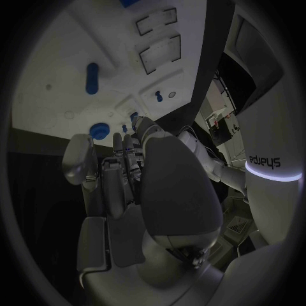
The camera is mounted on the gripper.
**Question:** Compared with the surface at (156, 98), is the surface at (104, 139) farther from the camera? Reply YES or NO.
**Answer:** YES

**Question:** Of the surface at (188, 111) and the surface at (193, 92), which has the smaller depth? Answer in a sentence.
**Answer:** The closer one is the surface at (193, 92).

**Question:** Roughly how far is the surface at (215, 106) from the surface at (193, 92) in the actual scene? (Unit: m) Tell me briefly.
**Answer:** ~1.270 meters

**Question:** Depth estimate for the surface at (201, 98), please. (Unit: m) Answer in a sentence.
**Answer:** I'd say 0.288 meters.

